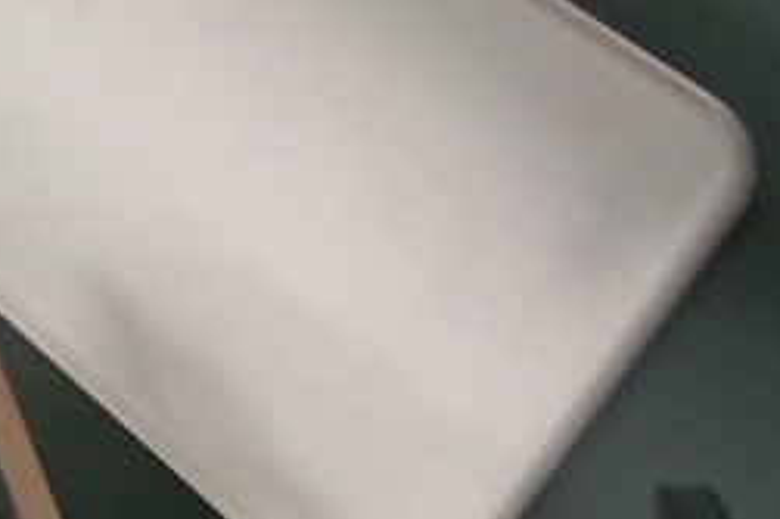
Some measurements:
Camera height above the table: 52.9 centimeters.
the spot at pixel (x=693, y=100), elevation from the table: 0.0 centimeters.
